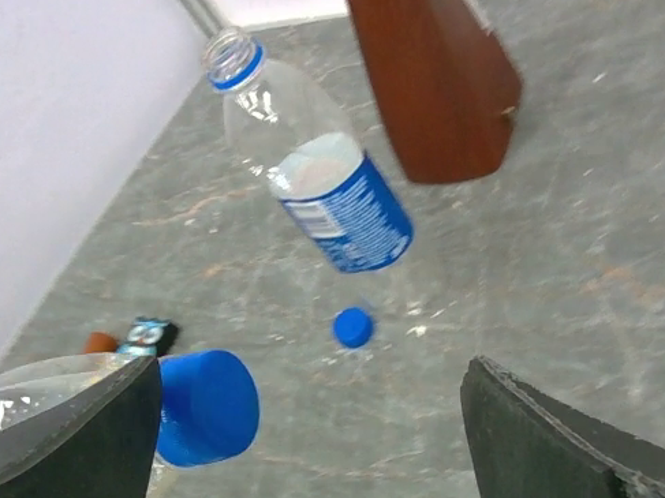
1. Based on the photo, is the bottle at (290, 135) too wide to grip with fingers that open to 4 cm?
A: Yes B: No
A
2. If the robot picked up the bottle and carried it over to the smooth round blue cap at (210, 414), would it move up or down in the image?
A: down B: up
A
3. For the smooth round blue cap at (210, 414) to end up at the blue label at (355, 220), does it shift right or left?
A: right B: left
A
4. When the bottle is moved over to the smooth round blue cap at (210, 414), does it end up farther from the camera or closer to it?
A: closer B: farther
A
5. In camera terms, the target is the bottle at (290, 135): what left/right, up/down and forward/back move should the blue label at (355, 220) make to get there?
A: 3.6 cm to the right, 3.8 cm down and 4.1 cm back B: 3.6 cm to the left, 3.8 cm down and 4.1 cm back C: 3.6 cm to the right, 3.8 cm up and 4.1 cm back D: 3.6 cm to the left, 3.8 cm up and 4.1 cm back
D
